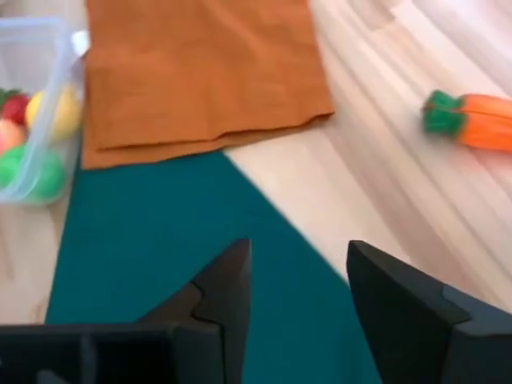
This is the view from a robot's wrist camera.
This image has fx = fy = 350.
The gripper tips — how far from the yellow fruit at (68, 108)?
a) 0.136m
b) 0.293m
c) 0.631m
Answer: b)
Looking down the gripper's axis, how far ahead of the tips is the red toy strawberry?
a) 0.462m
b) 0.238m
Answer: b)
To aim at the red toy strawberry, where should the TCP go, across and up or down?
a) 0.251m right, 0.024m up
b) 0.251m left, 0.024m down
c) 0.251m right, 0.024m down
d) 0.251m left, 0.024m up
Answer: d)
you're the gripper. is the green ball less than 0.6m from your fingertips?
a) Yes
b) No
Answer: a)
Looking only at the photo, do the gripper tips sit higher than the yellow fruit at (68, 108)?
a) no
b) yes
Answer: a)
